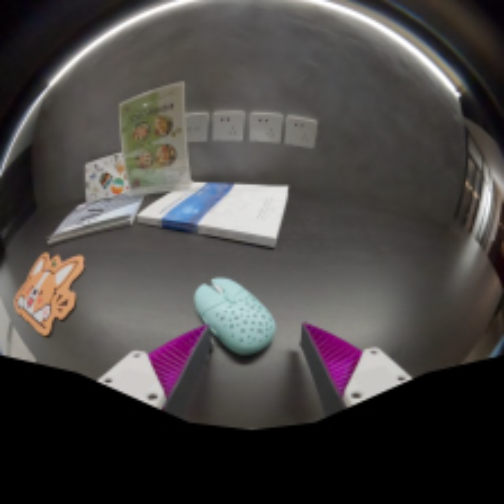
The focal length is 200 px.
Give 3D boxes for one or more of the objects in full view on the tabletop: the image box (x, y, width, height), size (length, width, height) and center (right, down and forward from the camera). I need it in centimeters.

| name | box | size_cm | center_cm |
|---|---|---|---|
| mint green computer mouse | [194, 279, 83, 77] | [9.5, 5.4, 3.4] | [-2.1, 6.9, 20.0] |

